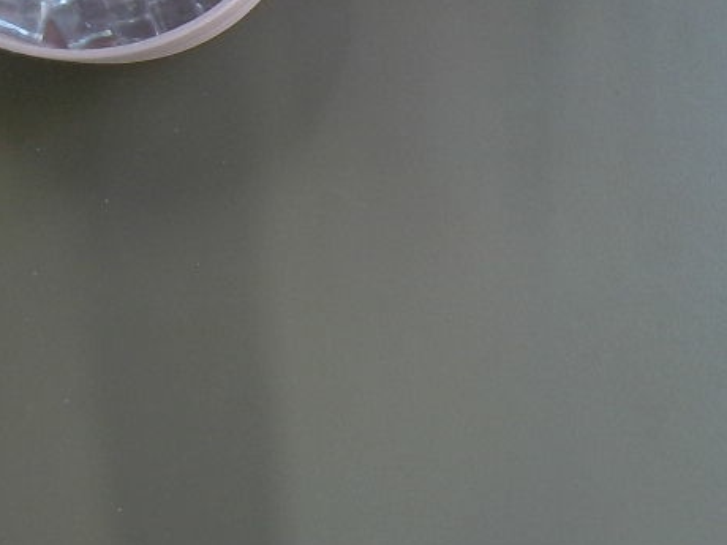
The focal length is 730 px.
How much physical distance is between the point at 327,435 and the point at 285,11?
223 mm

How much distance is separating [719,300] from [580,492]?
0.125 m

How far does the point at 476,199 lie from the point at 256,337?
0.449ft

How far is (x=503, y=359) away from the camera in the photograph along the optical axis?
38.5 centimetres

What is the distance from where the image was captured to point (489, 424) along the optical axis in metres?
0.387

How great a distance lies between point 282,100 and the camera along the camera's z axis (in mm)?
385

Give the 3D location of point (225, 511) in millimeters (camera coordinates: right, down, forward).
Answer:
(-75, 129, 393)

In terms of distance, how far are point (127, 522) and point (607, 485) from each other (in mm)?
260

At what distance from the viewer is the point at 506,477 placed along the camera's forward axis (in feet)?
1.271

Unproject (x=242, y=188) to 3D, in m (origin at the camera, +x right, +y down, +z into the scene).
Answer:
(-0.063, -0.044, 0.387)

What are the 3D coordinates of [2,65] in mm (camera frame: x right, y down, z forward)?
(-189, -108, 389)

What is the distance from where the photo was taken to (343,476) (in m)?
0.391

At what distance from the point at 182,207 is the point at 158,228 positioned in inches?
0.66

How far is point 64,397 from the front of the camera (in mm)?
394

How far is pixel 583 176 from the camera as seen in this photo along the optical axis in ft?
1.248

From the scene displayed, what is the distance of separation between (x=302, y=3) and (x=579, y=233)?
18.6 cm

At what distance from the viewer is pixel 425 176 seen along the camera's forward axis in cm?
38.3

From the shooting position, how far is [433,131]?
0.383 metres
